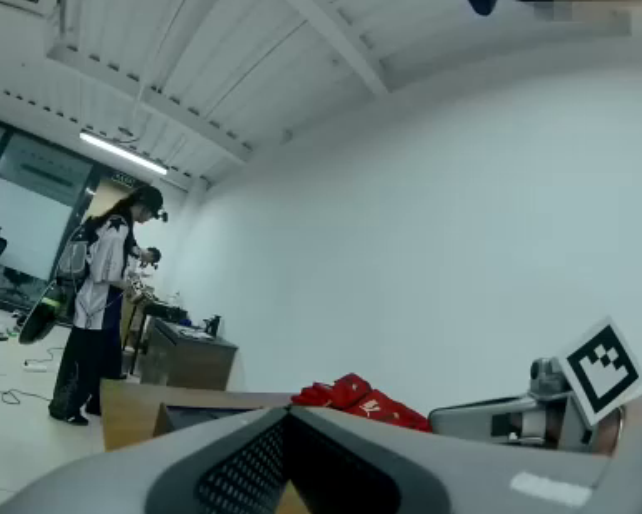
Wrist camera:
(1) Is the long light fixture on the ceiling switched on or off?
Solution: The ceiling light is switched on.
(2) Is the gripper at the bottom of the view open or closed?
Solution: The gripper looks closed, with its jaws meeting in the middle.
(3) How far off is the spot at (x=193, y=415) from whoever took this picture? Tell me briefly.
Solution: That's 358 mm.
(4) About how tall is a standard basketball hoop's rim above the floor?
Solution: A standard basketball rim is about 3.05 metres (10 feet) above the floor.
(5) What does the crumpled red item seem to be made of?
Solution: Fabric
